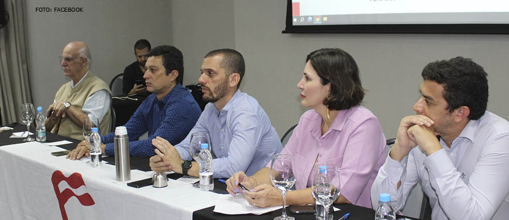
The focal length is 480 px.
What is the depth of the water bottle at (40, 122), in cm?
294.7
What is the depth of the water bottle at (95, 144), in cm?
232.4
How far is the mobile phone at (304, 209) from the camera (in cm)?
165.4
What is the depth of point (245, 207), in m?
1.695
